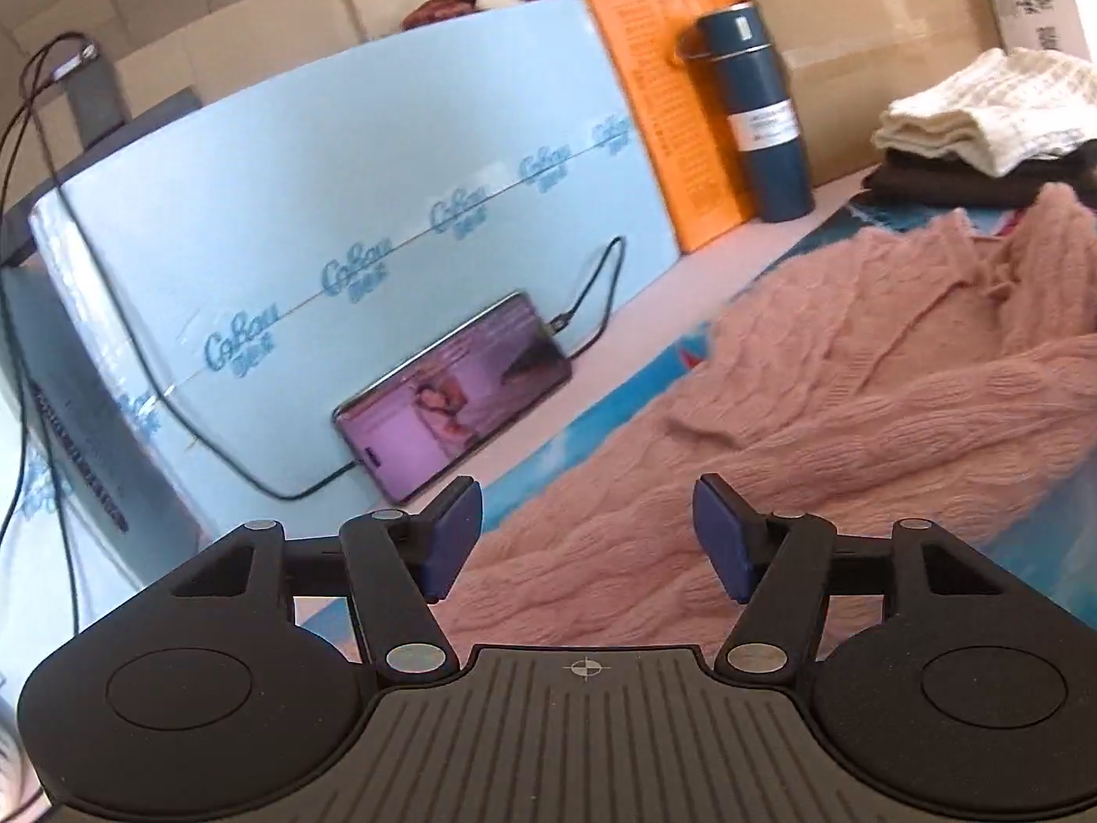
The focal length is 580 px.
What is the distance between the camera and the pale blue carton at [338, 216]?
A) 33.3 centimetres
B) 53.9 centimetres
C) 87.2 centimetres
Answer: A
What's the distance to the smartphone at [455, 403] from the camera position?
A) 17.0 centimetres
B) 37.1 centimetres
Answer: B
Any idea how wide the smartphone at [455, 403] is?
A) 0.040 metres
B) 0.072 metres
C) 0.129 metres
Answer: B
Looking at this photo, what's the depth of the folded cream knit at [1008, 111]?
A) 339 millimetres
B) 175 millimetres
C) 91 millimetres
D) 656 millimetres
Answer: A
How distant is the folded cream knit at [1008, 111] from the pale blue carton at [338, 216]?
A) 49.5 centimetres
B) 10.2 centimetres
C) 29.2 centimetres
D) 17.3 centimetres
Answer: A
